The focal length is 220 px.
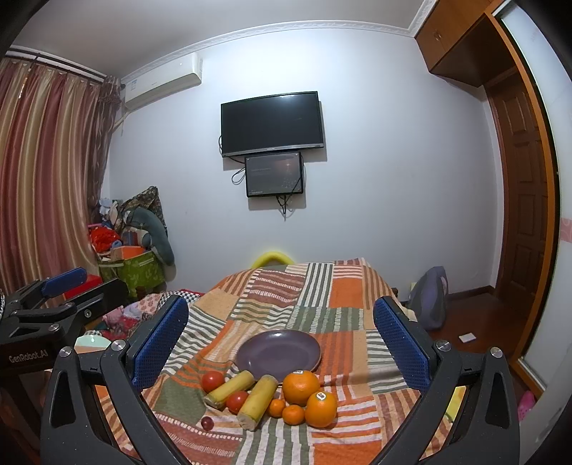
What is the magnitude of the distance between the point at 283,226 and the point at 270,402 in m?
1.335

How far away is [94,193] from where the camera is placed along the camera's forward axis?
4.971 feet

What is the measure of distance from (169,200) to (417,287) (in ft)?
6.792

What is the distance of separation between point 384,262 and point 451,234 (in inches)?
26.08

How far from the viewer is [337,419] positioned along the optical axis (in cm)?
26.0

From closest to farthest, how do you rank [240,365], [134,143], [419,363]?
[419,363]
[240,365]
[134,143]

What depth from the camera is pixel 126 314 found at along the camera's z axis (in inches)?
35.66

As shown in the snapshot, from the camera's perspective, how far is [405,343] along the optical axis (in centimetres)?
7.8

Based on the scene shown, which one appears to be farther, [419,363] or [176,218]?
[176,218]

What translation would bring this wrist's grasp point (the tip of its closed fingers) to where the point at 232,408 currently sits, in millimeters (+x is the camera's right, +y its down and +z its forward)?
(-79, 248, 152)

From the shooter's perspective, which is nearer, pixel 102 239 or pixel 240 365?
pixel 240 365

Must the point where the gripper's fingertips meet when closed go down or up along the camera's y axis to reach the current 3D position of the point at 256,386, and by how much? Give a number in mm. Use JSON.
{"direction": "down", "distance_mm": 215}

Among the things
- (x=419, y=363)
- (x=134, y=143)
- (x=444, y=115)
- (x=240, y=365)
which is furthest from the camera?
(x=134, y=143)

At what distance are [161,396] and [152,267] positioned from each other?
1.504m

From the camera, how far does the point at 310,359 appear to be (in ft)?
1.417

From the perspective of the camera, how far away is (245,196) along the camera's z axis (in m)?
1.582

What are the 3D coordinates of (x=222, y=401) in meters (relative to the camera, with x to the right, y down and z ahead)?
(-0.098, 0.283, 0.295)

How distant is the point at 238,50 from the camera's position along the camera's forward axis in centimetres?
137.4

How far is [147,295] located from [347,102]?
6.190 feet

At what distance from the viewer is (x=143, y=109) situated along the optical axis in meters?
1.569

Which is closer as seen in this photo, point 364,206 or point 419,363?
point 419,363

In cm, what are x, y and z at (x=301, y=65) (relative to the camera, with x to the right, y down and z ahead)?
(17.8, -133.9, 134.8)

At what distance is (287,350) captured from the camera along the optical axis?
479 mm

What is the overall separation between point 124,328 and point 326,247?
54.13 inches

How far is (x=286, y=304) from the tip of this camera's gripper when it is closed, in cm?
60.6

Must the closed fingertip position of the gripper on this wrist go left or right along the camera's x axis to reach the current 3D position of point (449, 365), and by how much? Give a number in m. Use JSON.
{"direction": "right", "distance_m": 0.062}

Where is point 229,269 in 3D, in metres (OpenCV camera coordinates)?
(-0.390, 0.250, 1.693)
